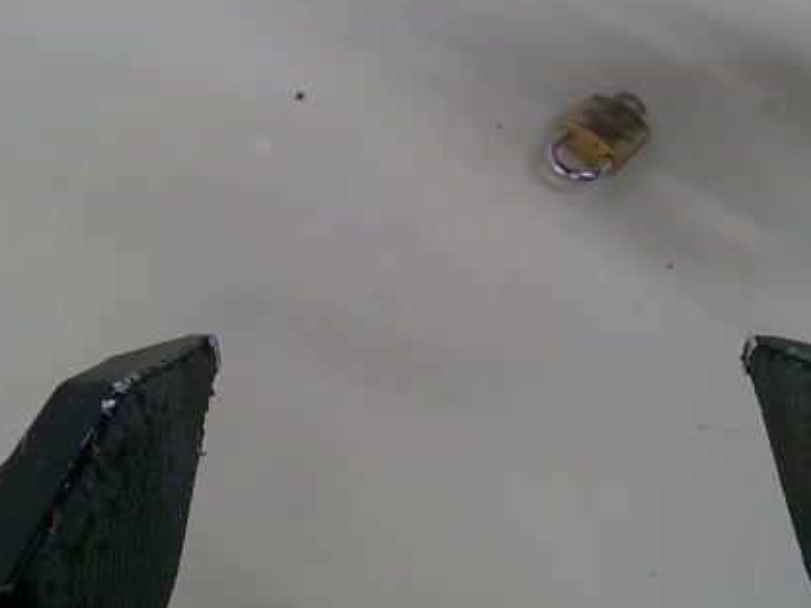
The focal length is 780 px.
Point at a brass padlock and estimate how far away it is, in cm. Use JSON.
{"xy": [603, 133], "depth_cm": 24.7}
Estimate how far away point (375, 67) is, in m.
0.242
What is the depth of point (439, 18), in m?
0.266
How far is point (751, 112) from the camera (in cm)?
27.6
